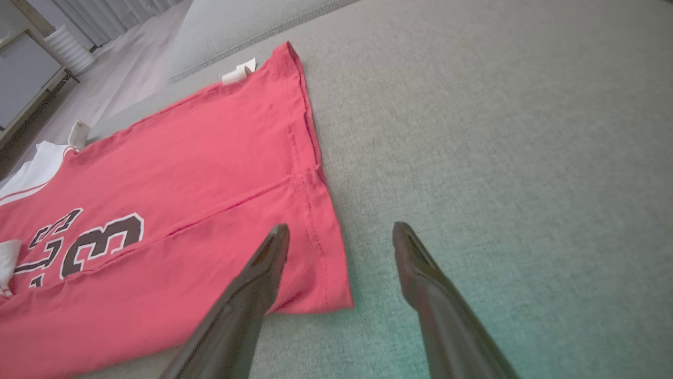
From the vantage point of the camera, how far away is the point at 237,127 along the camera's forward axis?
0.721 ft

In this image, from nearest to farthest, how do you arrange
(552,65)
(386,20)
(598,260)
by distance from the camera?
1. (598,260)
2. (552,65)
3. (386,20)

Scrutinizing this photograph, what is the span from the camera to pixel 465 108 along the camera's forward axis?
170 mm

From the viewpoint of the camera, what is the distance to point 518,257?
12.0 cm

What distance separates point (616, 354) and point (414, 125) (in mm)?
150

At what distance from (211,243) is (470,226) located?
14.8cm

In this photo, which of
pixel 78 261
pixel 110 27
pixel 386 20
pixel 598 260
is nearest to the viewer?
pixel 598 260

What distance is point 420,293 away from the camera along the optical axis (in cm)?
7.7

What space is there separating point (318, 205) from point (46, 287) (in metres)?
0.224

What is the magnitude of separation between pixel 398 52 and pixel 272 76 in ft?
0.386

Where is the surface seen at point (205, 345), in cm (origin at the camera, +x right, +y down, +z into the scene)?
(-3.1, 3.2, 6.0)

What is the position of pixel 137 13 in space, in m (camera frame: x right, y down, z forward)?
(-2.265, -2.249, 2.808)

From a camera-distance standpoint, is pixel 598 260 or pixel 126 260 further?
pixel 126 260

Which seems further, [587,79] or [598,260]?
[587,79]

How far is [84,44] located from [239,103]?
4265 millimetres

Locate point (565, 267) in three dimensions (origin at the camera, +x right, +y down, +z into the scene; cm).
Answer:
(10.3, 2.6, 11.3)

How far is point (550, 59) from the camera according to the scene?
17.4 centimetres

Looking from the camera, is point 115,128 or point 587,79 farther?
point 115,128

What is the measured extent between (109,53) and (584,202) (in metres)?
3.770

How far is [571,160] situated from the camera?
0.135m

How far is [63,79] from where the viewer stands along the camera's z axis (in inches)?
92.41

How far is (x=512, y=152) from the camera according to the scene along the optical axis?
0.146 meters

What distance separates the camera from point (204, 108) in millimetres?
255
